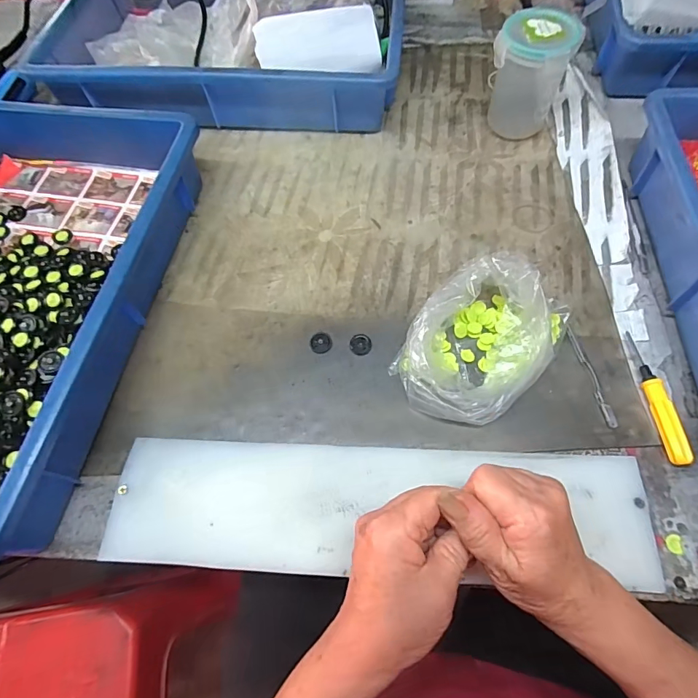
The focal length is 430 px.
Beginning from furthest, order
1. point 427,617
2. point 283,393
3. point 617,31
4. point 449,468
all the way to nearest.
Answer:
point 617,31, point 283,393, point 449,468, point 427,617

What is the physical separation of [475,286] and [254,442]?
22.7 centimetres

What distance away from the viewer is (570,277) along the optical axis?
419 millimetres

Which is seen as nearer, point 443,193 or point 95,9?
point 443,193

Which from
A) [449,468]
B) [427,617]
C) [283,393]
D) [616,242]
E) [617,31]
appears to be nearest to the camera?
[427,617]

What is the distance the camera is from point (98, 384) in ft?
1.15

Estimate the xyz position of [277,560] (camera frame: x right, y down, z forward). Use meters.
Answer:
(-0.052, 0.155, 0.313)

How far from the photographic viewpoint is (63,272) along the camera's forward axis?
0.41m

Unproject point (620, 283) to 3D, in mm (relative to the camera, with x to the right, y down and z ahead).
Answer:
(264, -63, 416)

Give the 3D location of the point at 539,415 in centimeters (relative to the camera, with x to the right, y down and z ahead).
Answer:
(16.0, 5.6, 35.8)

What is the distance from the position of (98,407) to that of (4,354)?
0.08 metres

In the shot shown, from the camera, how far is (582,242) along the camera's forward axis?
1.430 feet

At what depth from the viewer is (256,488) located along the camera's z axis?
33.8 centimetres

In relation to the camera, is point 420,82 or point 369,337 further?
point 420,82

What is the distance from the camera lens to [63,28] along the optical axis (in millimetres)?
520

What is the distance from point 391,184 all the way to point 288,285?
0.17m

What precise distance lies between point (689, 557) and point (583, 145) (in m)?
0.42

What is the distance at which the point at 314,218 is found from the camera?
47.0cm

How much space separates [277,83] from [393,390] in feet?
1.17

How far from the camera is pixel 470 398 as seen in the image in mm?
347

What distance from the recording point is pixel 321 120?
0.50 metres

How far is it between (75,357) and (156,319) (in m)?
0.11

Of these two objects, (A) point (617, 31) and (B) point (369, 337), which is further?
(A) point (617, 31)
